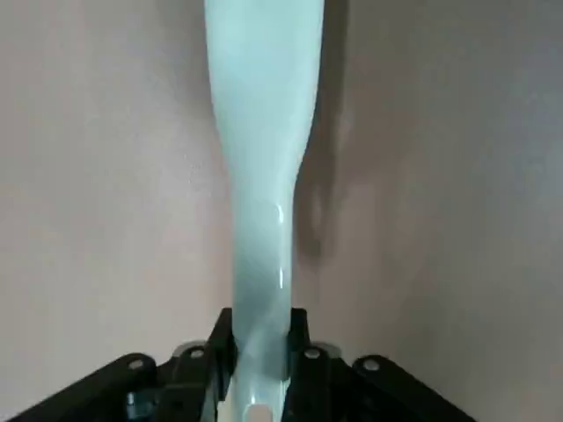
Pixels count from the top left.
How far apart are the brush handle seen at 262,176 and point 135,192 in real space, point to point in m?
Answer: 0.113 meters
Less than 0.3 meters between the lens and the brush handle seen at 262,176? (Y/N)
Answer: Y
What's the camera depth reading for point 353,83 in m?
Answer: 0.169 meters
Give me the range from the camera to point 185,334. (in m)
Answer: 0.265 meters
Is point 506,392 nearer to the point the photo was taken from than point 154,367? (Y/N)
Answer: N
